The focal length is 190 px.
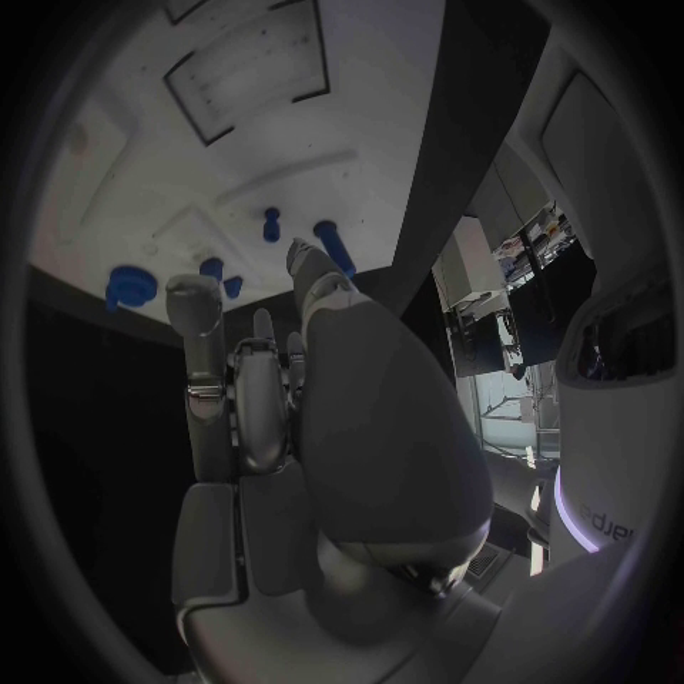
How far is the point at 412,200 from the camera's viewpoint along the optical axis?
159 mm

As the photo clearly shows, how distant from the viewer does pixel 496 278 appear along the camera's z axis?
1278 mm

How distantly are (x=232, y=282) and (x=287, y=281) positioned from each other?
0.236 ft

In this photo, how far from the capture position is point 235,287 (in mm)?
199

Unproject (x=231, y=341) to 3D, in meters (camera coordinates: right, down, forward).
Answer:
(-0.247, 0.000, 0.407)

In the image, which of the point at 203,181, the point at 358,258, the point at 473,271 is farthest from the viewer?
the point at 473,271

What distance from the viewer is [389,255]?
24.3 centimetres

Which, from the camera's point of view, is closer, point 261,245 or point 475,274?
point 261,245

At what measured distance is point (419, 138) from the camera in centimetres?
10.1

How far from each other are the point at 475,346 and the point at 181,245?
188.2 centimetres

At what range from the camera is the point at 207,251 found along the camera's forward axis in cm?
15.0

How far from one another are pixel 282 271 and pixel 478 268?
1.626m

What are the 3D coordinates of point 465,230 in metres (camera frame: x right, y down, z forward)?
(1.054, -0.736, 1.276)

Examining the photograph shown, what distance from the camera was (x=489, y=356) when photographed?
127.6 centimetres

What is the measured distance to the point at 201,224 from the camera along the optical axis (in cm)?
12.3

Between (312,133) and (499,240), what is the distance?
114.5cm

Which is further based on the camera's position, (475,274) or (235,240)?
(475,274)
